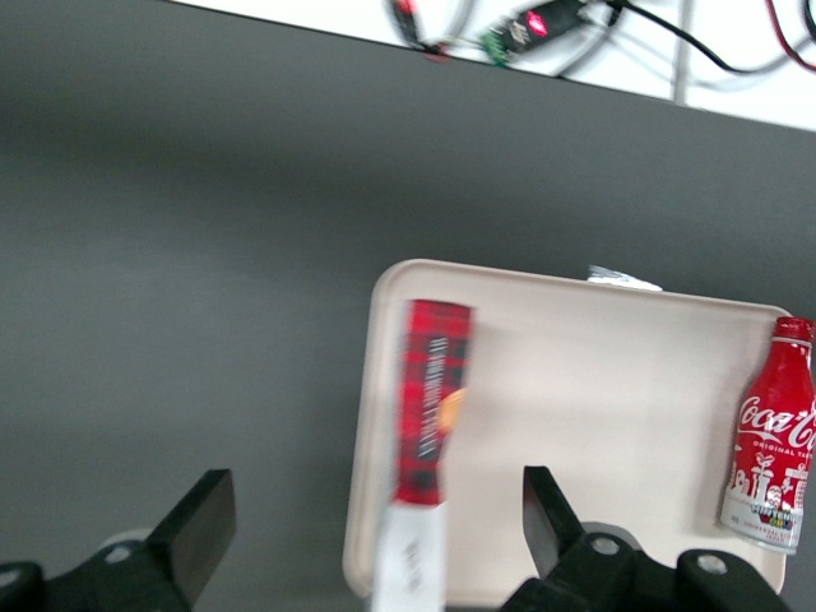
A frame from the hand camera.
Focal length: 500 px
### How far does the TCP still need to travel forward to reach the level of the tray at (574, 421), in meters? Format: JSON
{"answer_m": 0.237}

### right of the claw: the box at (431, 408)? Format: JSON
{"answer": true}

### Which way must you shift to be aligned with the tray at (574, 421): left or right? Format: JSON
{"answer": "right"}

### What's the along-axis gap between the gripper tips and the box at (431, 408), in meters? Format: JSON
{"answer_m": 0.121}

